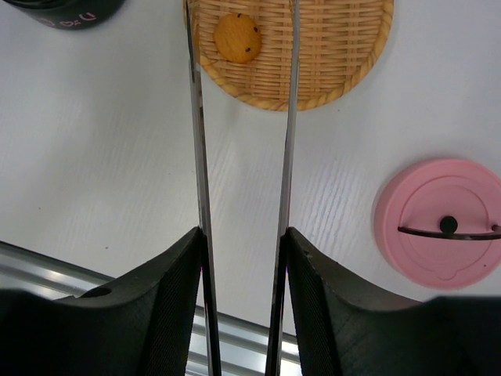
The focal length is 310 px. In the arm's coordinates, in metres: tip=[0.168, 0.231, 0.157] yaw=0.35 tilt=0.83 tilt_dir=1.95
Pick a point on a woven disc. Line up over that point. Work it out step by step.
Woven disc: pixel (345, 33)
Going straight down, the gripper lands at: (248, 205)
Gap right in the image ≈ 0.084 m
Gap up in the image ≈ 0.154 m
Image right, in the arm's axes = (cos(yaw), sin(yaw)) = (cos(0.35), sin(0.35)) = (0.939, 0.343)
Image up, in the arm's axes = (-sin(yaw), cos(yaw)) = (-0.343, 0.939)
Move = gap right × image right + gap up × image up = 0.084 × (0.939, 0.343) + 0.154 × (-0.343, 0.939) = (0.026, 0.173) m
Target = tip + move = (0.168, 0.231) + (0.026, 0.173) = (0.194, 0.404) m
Length of the move = √(0.026² + 0.173²) = 0.175 m
Lined up before moving (within 0.02 m)? 0.175 ≥ 0.02, so no
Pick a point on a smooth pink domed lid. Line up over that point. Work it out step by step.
Smooth pink domed lid: pixel (448, 199)
Going straight down, the gripper lands at: (248, 205)
Gap right in the image ≈ 0.180 m
Gap up in the image ≈ 0.009 m
Image right, in the arm's axes = (cos(yaw), sin(yaw)) = (cos(0.35), sin(0.35)) = (0.939, 0.343)
Image up, in the arm's axes = (-sin(yaw), cos(yaw)) = (-0.343, 0.939)
Move = gap right × image right + gap up × image up = 0.180 × (0.939, 0.343) + 0.009 × (-0.343, 0.939) = (0.166, 0.070) m
Target = tip + move = (0.168, 0.231) + (0.166, 0.070) = (0.334, 0.301) m
Length of the move = √(0.166² + 0.070²) = 0.180 m
Lined up before moving (within 0.02 m)? 0.180 ≥ 0.02, so no
